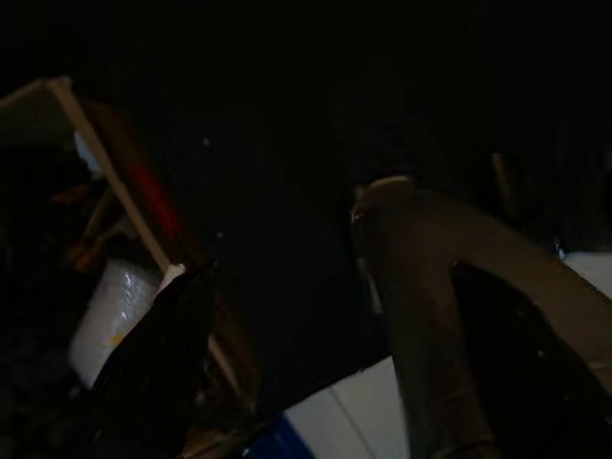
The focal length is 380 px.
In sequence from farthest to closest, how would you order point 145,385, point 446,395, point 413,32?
1. point 413,32
2. point 446,395
3. point 145,385

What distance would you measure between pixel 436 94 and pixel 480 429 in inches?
12.79

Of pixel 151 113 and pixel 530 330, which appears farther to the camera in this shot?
pixel 151 113

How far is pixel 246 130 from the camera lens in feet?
1.191

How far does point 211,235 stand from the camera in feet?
1.245

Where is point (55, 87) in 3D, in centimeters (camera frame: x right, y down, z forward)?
(-15.4, -8.8, 23.3)

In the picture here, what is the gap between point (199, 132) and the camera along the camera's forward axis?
1.183 ft

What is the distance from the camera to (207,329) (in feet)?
0.336

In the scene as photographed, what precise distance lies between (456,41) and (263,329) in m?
0.340

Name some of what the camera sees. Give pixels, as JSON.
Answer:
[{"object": "cardboard box", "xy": [105, 173]}, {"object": "white container", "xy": [109, 316]}]

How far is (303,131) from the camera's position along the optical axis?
1.195 ft

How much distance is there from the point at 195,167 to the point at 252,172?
0.055 metres

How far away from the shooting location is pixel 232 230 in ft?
1.251

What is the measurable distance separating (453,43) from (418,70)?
4.0cm

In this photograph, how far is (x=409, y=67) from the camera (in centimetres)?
35.1

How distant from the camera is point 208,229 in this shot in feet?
1.241

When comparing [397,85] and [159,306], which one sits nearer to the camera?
[159,306]

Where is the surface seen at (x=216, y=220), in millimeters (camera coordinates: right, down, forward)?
(-88, -10, 378)
